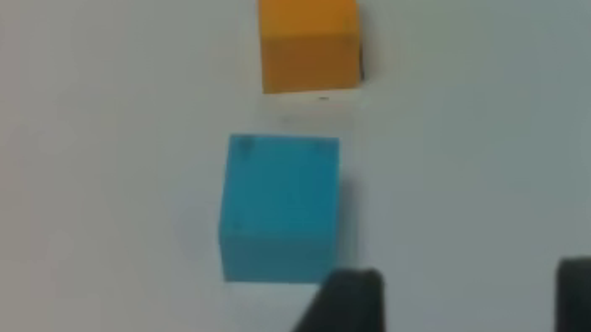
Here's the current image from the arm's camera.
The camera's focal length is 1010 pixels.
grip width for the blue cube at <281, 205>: 40 millimeters
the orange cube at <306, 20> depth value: 405 millimeters
